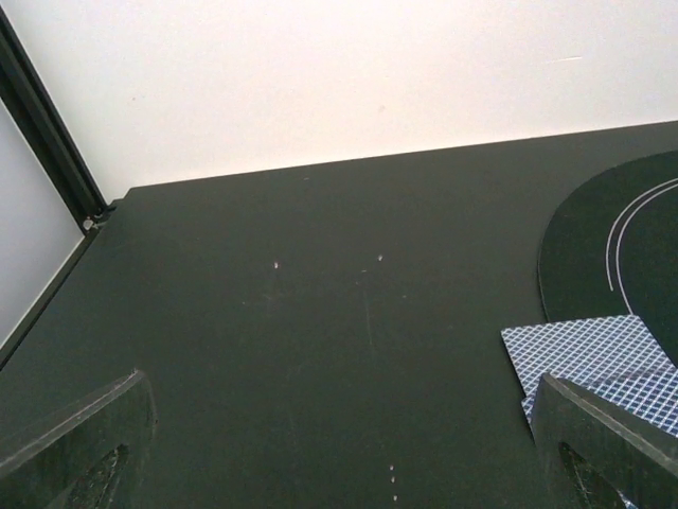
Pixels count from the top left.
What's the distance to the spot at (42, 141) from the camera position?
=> 42.6cm
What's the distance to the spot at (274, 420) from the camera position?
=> 23.4cm
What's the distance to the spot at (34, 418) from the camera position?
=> 25.3cm
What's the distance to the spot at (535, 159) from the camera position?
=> 43.7cm
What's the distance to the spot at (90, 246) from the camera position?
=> 40.4cm
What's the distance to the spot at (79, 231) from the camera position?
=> 49.1cm
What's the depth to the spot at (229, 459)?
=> 21.9cm
